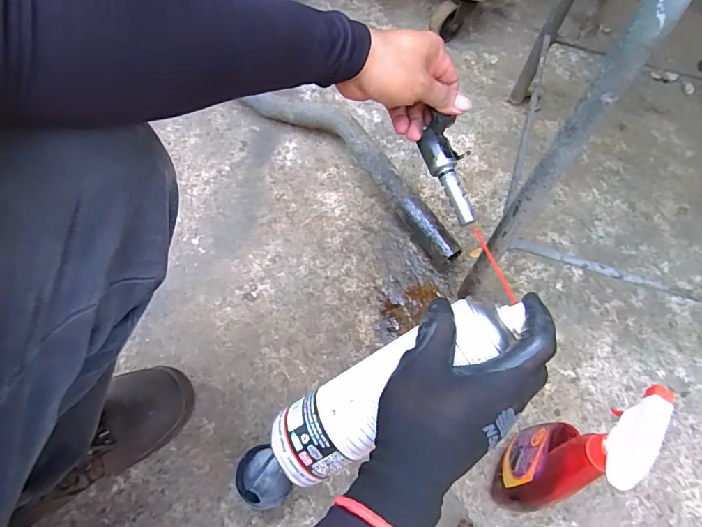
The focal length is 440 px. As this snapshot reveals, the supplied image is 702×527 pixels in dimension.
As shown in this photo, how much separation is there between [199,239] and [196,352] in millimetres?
179

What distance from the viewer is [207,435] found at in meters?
0.546

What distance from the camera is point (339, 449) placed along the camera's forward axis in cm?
33.4

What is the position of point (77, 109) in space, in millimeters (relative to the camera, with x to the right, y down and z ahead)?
(-139, -78, 223)

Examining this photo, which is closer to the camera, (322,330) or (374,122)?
(322,330)

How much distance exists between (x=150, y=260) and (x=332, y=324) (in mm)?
356

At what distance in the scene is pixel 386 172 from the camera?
69.1cm

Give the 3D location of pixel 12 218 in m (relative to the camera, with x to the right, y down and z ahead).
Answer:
(-0.184, -0.025, 0.238)

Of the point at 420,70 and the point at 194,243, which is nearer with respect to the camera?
the point at 420,70

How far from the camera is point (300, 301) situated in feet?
2.086

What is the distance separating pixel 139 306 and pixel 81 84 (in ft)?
0.524

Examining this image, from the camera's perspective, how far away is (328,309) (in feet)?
2.084

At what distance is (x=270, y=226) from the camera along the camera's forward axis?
0.695 m

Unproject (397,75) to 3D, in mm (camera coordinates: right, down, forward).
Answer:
(38, -155, 364)

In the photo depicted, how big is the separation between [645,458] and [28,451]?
0.452 meters

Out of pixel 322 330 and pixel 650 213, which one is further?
pixel 650 213

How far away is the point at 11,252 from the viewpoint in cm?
24.2

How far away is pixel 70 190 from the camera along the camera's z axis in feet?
0.806

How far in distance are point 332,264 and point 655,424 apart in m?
0.435

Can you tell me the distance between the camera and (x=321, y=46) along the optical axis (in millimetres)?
327

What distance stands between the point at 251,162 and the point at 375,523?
24.87 inches

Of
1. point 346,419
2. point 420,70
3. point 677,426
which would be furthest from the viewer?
point 677,426

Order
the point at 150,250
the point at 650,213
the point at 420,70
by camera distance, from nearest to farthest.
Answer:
the point at 150,250, the point at 420,70, the point at 650,213
